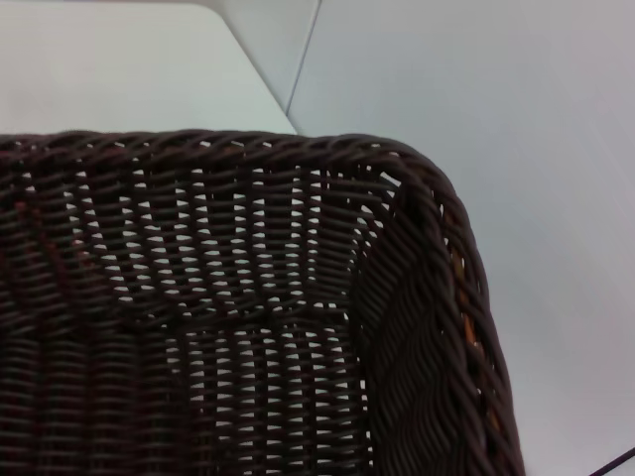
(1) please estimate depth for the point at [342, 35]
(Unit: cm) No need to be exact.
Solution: approximately 48 cm
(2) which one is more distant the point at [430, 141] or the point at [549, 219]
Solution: the point at [430, 141]
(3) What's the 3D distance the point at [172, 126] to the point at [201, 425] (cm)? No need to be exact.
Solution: approximately 28 cm
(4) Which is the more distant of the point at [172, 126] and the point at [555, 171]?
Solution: the point at [172, 126]
